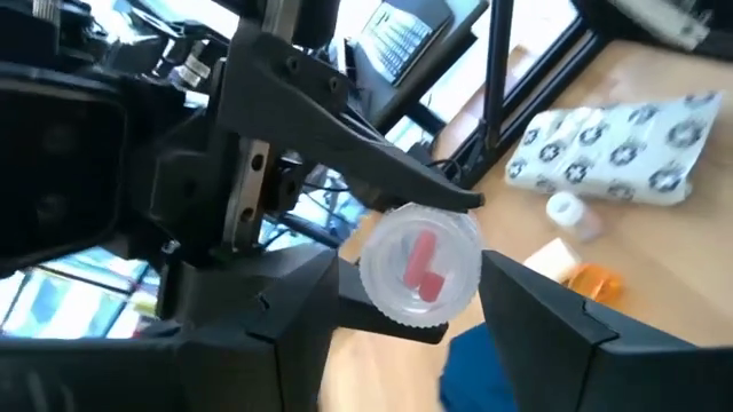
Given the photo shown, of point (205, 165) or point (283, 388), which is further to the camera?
point (205, 165)

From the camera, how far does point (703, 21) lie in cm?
42.0

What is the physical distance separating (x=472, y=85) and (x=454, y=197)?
713mm

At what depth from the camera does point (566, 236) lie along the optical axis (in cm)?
43.4

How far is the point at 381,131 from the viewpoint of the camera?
2.709ft

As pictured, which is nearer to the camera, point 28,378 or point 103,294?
point 28,378

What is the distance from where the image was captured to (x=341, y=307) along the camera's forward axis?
0.416 feet

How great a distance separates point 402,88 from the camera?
31.59 inches

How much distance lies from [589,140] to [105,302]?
13.343 ft

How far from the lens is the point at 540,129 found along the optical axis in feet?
1.580

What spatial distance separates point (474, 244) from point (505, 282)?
0.023m

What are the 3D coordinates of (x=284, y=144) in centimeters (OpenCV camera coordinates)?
(-2.5, -1.9, 11.0)

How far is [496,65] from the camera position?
1.616 ft

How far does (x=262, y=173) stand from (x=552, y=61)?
0.575 meters

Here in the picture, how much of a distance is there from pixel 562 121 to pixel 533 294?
45.3cm

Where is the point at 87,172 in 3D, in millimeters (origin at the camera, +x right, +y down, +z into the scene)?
(-77, -10, 100)

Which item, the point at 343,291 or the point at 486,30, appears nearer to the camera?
the point at 343,291

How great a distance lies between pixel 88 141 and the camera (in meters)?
0.097

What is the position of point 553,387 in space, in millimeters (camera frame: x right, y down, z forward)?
(35, 34, 70)

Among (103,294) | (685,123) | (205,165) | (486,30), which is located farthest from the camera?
(103,294)

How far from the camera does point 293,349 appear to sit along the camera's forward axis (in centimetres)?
6.5

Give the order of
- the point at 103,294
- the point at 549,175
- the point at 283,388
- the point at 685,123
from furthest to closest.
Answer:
the point at 103,294 > the point at 549,175 > the point at 685,123 > the point at 283,388

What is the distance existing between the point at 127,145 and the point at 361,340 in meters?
0.586
